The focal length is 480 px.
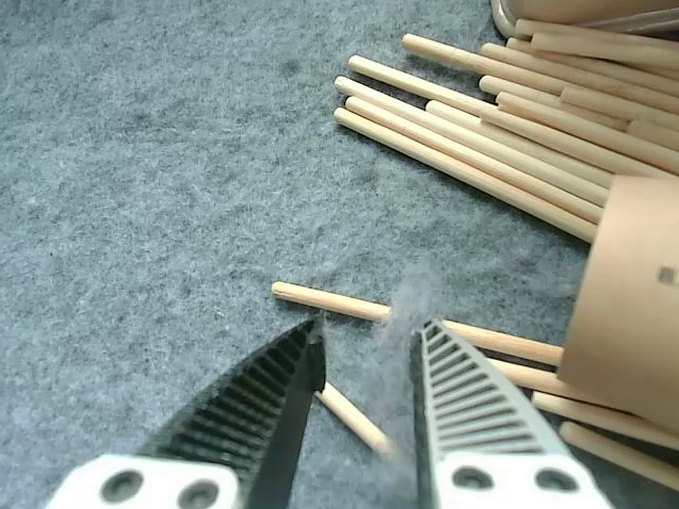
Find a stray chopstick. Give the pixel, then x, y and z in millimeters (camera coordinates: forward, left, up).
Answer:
[350, 308], at (160, -4, -18)

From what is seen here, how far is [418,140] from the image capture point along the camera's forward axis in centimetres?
17.2

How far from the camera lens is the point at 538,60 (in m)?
0.168

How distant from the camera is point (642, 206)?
103 millimetres

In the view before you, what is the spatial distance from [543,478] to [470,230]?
9.9cm

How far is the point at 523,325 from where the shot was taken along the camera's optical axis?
15.0cm

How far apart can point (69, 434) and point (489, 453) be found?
0.155m

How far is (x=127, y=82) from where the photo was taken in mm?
216

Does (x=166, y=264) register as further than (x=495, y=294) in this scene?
Yes

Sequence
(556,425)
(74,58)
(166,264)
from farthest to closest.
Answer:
1. (74,58)
2. (166,264)
3. (556,425)

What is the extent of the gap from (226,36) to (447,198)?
0.406ft

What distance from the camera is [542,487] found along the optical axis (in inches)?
2.91

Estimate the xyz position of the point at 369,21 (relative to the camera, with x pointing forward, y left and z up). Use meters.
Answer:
(0.197, -0.012, 0.095)

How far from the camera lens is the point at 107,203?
19.9 cm

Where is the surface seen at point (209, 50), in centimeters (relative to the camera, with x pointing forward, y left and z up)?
(21.2, 5.7, 8.9)

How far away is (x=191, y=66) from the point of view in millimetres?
211

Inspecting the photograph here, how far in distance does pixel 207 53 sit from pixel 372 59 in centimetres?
7.4

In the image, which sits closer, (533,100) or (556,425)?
(556,425)
